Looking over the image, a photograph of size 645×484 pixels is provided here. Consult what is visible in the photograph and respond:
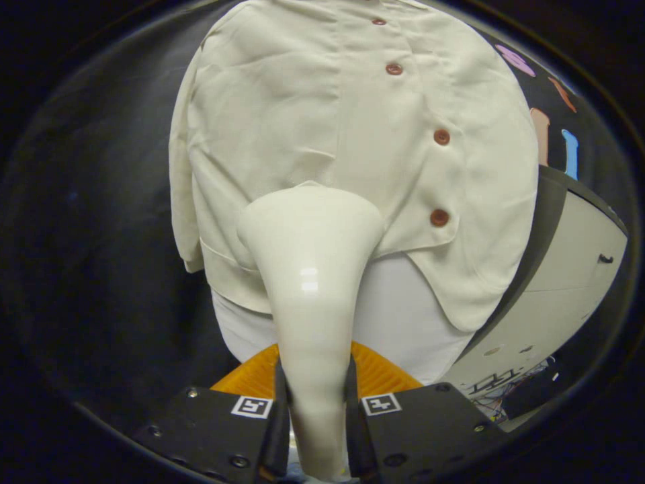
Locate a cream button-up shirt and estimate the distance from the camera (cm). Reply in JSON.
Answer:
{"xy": [315, 127], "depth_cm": 14.2}

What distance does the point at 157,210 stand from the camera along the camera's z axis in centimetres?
34.3

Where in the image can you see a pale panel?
[564,282]

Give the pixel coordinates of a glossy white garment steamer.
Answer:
(309, 282)

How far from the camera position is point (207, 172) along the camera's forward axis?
0.165m

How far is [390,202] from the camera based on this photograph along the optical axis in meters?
0.155

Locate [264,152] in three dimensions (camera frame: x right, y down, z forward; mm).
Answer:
(-46, -82, 155)

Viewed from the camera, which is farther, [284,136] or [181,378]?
[181,378]

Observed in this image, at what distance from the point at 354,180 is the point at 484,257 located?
0.140 m

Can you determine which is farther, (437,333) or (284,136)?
(437,333)

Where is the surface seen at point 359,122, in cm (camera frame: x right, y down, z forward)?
(2.7, -10.1, 13.5)

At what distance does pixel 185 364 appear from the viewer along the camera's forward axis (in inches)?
14.24

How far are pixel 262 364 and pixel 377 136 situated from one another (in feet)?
0.608

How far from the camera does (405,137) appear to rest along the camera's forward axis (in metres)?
0.133

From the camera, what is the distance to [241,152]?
6.16 inches

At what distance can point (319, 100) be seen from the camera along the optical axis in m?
0.131

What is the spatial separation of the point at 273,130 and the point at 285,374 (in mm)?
190

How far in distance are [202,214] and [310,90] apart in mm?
161

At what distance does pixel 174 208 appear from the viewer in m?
0.200

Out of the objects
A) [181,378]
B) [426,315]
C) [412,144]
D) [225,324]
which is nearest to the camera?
[412,144]
